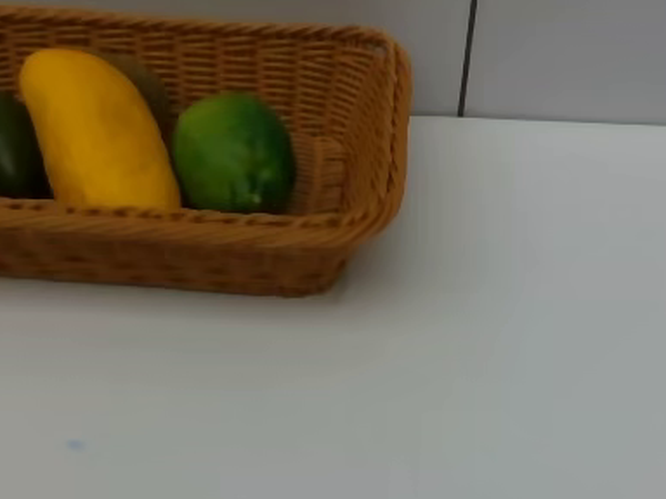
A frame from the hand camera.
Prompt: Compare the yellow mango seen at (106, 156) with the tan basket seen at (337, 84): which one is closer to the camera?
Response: the yellow mango

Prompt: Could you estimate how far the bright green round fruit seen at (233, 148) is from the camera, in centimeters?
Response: 52 centimeters

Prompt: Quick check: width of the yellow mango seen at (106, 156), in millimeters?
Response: 59 millimeters

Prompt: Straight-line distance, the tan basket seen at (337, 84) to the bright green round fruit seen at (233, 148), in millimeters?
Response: 120 millimeters

